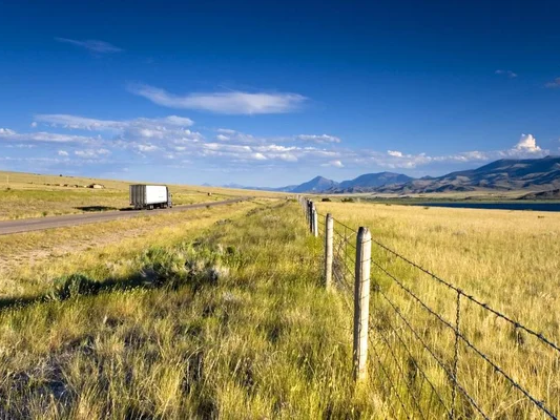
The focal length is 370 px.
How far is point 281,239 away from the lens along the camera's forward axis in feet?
45.7

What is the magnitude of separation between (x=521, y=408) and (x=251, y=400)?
2354 mm

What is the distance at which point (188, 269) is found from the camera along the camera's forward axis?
25.5ft

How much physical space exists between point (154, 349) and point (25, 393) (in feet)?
3.84

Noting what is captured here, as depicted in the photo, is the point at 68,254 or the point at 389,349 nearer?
the point at 389,349

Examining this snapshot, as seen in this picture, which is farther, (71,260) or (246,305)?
(71,260)

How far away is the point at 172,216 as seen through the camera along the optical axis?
124ft

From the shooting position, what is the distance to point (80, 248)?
18.6 meters

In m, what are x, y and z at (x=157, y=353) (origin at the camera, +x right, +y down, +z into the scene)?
(-1.32, 1.54, 4.04)

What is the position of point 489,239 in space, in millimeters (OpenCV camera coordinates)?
(9312, 1340, 16570)

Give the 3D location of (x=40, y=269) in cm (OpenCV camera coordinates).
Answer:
(-826, 205, 1303)

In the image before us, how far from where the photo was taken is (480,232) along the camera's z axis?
19865 mm

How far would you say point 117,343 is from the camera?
4.11m

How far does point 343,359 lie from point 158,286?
465cm

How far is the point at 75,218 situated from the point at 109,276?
2416 centimetres

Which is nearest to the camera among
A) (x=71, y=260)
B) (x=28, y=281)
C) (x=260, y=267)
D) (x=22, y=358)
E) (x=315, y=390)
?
(x=315, y=390)

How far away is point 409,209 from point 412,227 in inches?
1293

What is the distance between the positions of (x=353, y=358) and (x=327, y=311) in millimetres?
1707

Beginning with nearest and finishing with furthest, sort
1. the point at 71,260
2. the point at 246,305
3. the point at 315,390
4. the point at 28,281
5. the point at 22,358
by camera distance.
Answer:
the point at 315,390 → the point at 22,358 → the point at 246,305 → the point at 28,281 → the point at 71,260

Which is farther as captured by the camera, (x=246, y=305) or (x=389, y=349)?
(x=246, y=305)

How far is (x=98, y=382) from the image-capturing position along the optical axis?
10.9 ft

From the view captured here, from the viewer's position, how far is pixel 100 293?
6650 mm

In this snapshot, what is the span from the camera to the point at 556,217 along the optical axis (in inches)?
1636
